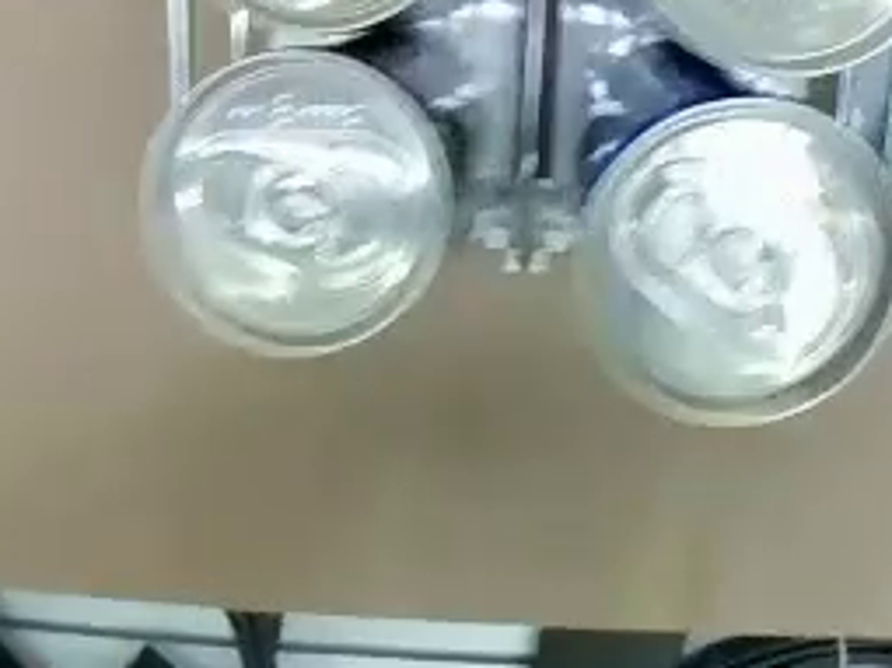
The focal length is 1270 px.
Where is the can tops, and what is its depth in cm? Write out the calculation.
Location: (746, 246)
Edge pixels: (741, 99), (741, 424)
Size in the image = 424 - 99 = 325 px
Real size ≈ 5.1 cm
Distance = focal length * real size / size in the image = 1270 * 5.1 / 325 = 19.9 cm
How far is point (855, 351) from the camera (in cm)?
19.7
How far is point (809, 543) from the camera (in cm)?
36.4
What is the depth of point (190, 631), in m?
0.54
